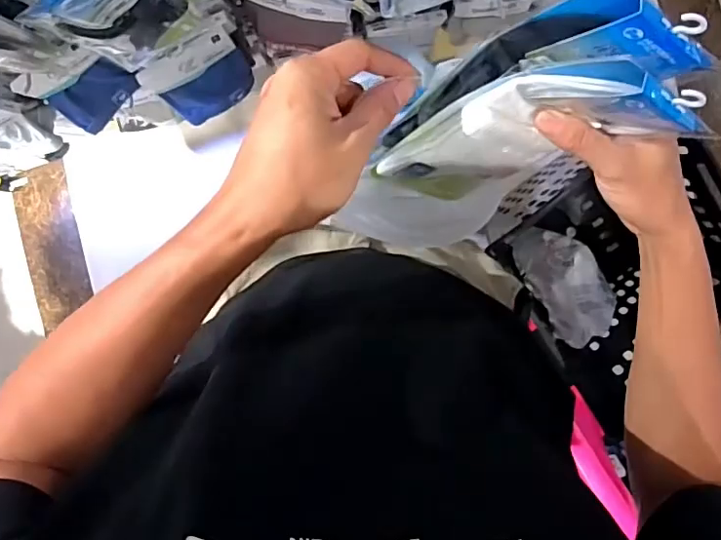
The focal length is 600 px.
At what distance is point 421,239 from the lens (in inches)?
18.74

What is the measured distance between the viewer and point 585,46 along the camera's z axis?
0.292 m

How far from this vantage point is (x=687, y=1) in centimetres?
133.1

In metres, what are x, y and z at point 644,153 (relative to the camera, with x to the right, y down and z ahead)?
(0.177, -0.073, 0.338)

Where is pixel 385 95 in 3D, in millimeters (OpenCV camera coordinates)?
(14, -99, 329)

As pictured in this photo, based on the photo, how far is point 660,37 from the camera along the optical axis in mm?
260

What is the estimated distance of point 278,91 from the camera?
0.299 meters

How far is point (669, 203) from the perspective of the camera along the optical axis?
34.7cm

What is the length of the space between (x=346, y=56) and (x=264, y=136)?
0.063 meters

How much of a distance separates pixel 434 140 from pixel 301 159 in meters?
0.126

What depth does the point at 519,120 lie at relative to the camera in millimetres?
355

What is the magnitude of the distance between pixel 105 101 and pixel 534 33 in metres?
0.693

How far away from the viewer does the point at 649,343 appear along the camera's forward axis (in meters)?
0.400

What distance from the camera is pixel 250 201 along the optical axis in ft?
0.971

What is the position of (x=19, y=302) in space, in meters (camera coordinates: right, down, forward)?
(-1.086, 0.101, 1.684)
